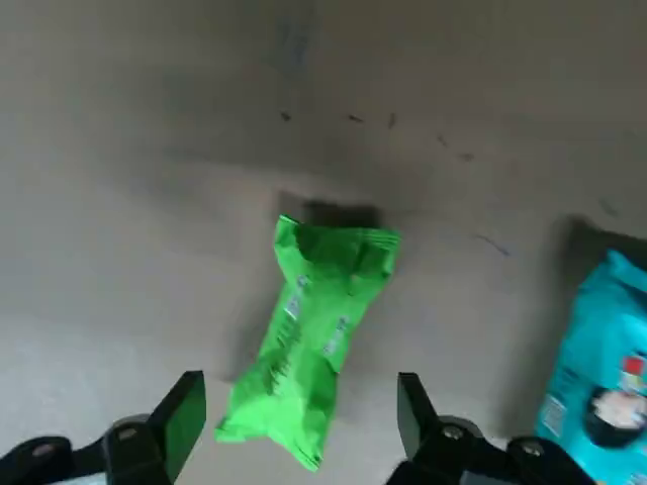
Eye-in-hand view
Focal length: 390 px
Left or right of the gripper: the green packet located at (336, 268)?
Right
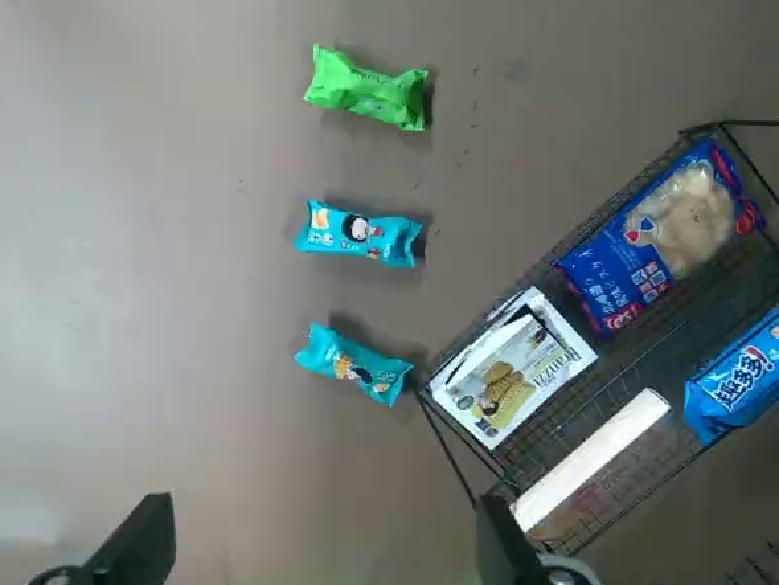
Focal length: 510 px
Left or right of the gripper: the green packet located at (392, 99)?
Right
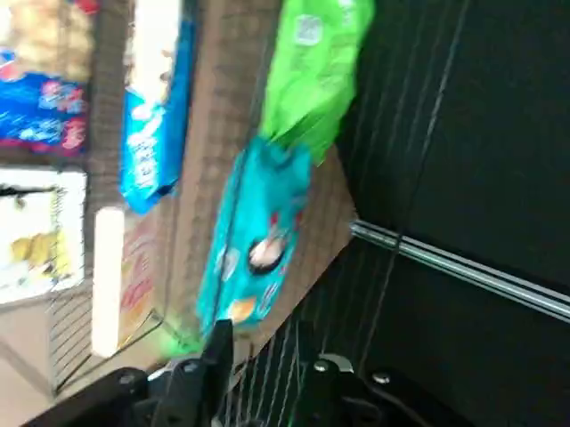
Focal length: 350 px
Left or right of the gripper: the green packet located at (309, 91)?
Right
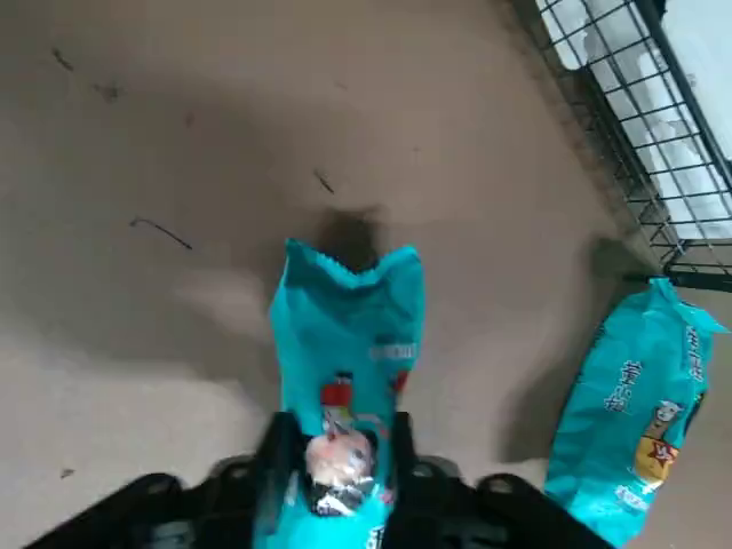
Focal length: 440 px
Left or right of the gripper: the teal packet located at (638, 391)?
Right
